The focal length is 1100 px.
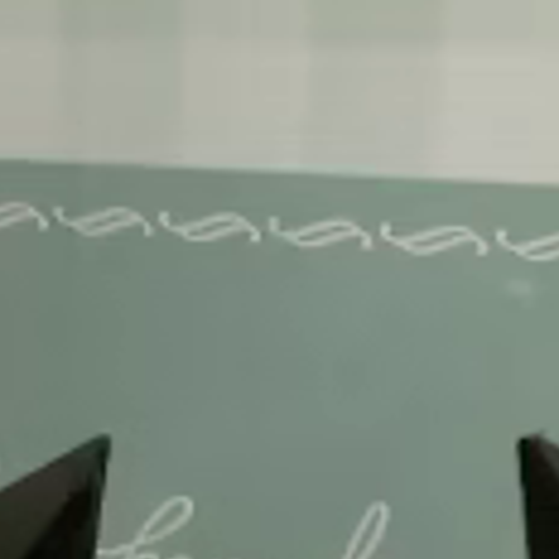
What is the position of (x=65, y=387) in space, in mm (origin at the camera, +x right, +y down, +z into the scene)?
(-71, 36, 368)

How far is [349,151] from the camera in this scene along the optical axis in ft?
1.106

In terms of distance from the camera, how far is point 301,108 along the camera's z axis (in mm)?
337

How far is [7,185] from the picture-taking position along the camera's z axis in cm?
35.9

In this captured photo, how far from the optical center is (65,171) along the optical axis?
355 mm

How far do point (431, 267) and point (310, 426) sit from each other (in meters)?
0.065

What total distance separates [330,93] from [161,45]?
0.180 ft

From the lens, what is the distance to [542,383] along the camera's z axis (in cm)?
33.9

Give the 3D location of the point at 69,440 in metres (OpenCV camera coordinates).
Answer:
(-0.070, 0.054, 0.371)

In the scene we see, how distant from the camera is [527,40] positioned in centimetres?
32.1

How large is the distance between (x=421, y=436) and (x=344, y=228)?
0.230 ft

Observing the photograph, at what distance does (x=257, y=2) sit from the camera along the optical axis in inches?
13.14

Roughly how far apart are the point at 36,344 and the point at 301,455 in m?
0.095

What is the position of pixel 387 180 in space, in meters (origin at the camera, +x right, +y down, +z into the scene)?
(0.033, -0.030, 0.337)

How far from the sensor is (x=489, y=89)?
326 millimetres

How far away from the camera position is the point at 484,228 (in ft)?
1.095

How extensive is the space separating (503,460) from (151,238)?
131mm

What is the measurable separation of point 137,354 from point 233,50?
0.103m
